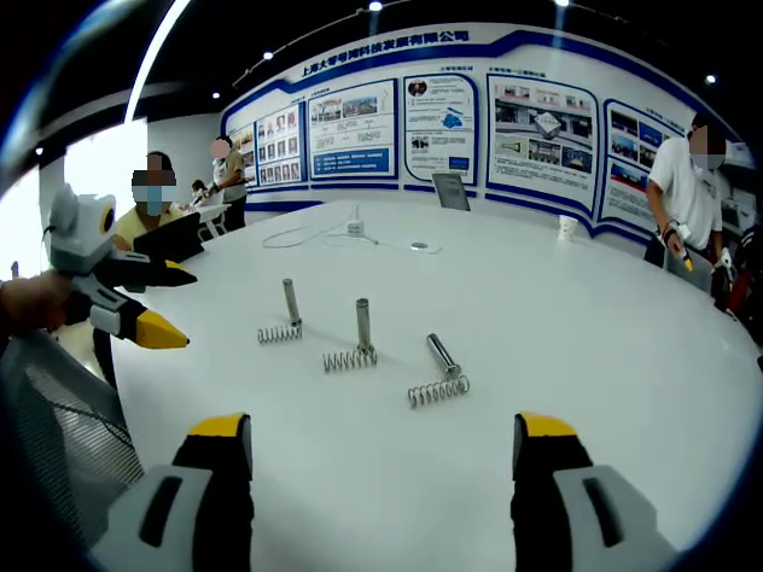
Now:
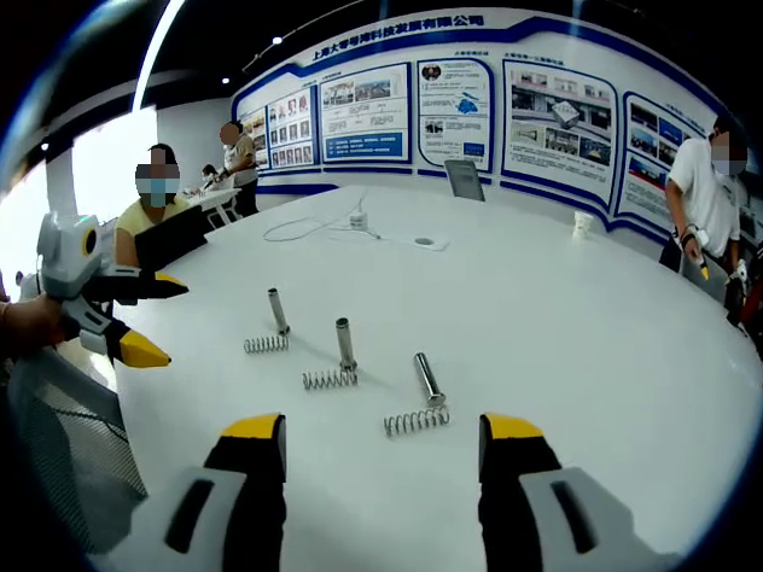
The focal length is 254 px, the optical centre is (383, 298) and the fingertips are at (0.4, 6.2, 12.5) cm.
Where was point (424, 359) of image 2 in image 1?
[436, 339]
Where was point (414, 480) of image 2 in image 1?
[442, 446]
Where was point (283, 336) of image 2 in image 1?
[295, 326]
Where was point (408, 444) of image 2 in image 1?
[430, 413]
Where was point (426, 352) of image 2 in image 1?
[437, 333]
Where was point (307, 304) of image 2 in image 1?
[316, 299]
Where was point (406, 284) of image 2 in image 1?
[408, 280]
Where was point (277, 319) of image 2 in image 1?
[290, 310]
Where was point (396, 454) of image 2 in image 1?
[419, 423]
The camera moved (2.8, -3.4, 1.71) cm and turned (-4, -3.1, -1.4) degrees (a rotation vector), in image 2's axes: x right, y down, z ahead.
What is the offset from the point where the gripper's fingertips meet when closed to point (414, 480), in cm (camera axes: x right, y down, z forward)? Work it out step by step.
Same point in image 1: (442, 446)
Lens distortion: too large to triangulate
Depth ≈ 14.7 cm
Right of the camera ≈ 2.2 cm
Down from the camera ≈ 13.1 cm
Offset = (right, down, depth) - fingertips = (2.2, 13.1, 14.7) - (0.4, 6.2, 12.5) = (1.8, 6.9, 2.2) cm
Between the fingers? no
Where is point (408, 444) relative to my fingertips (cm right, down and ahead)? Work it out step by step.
Same point in image 1: (430, 413)
Lens distortion: too large to triangulate
Depth ≈ 17.3 cm
Right of the camera ≈ 1.9 cm
Down from the camera ≈ 11.4 cm
Offset = (right, down, depth) - fingertips = (1.9, 11.4, 17.3) - (0.4, 6.2, 12.5) = (1.5, 5.2, 4.8) cm
Between the fingers? no
